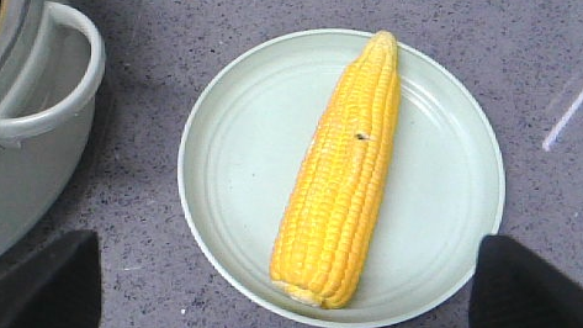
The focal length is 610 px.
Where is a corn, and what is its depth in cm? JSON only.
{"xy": [321, 248], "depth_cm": 32.0}
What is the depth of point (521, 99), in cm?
42.9
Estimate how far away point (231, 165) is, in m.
0.39
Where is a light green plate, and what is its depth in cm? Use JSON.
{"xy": [249, 126], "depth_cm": 39.7}
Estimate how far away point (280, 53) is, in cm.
40.9
